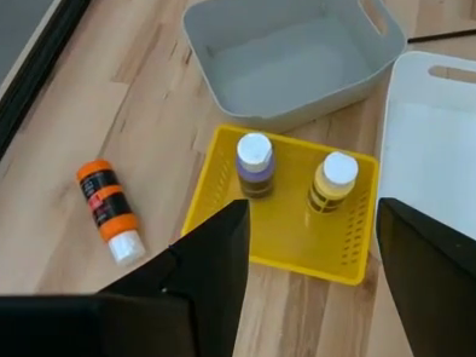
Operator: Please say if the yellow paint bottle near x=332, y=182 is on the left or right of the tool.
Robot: Right, that's it.
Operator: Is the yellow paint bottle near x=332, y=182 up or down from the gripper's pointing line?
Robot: Shift down.
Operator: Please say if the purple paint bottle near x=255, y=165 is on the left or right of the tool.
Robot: Left, that's it.
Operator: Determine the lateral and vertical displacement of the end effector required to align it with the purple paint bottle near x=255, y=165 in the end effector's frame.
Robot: It's 3.3 centimeters to the left and 6.0 centimeters down.
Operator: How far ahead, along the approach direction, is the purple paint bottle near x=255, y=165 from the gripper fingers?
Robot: The purple paint bottle near x=255, y=165 is 18.6 centimeters ahead.
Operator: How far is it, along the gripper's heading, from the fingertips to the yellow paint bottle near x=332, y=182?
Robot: Roughly 17.8 centimeters.
